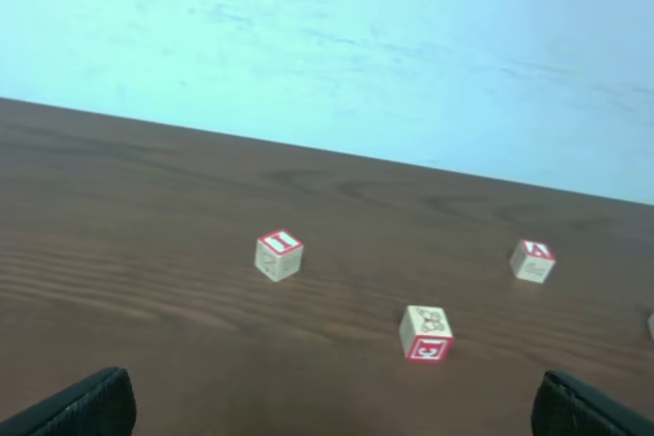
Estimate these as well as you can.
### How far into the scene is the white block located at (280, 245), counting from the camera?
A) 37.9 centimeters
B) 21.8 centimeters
A)

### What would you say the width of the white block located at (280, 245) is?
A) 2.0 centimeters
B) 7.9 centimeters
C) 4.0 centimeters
C)

